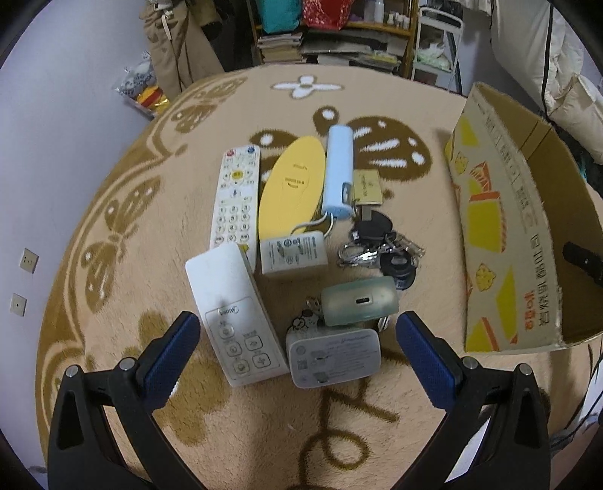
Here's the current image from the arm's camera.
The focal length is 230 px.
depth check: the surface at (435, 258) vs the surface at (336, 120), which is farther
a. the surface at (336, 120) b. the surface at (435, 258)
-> a.
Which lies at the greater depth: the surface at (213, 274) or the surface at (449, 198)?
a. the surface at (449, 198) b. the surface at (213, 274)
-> a.
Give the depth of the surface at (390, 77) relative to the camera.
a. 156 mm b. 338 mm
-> b.
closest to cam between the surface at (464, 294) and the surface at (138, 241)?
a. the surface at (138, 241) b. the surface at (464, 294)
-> b.
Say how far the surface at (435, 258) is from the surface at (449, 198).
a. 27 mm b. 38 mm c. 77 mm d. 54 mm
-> c.
